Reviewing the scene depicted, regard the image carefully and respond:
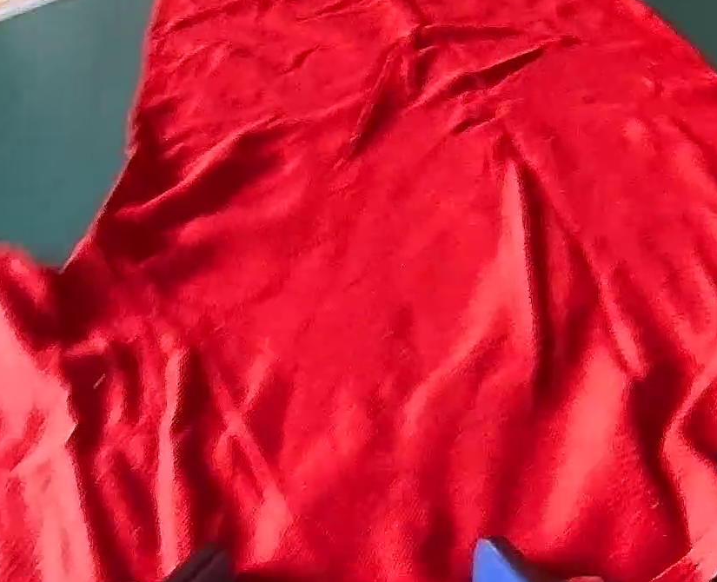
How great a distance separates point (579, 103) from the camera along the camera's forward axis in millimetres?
295

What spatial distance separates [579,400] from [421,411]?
0.048 metres

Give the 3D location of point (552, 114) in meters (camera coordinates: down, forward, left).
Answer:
(-0.085, 0.287, -0.090)

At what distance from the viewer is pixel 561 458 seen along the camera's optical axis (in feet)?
0.562

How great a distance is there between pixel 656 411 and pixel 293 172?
0.166m

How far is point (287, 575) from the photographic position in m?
0.152

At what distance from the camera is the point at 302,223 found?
241mm

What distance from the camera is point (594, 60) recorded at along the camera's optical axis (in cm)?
32.8

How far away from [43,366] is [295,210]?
109 mm

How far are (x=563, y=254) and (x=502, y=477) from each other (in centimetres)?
9.0

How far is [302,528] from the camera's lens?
0.161m

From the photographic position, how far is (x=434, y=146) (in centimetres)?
27.0

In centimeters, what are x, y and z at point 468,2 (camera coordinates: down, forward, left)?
(-18.7, 38.1, -6.9)

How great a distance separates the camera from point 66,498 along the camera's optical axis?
0.166 meters

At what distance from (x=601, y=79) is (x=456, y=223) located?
14.8 centimetres

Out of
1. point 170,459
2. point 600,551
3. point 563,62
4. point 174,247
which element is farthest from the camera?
point 563,62

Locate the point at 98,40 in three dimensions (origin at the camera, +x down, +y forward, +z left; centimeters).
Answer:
(-17.4, 38.7, 17.0)

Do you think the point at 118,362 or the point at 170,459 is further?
the point at 118,362

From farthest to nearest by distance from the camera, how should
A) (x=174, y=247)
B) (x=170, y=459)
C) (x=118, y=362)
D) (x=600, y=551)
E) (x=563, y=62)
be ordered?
(x=563, y=62), (x=174, y=247), (x=118, y=362), (x=170, y=459), (x=600, y=551)

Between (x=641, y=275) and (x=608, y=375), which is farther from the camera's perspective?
(x=641, y=275)

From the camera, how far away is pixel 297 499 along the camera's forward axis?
0.546 ft

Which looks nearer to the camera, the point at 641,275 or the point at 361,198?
the point at 641,275

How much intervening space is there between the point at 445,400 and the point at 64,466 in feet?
0.378
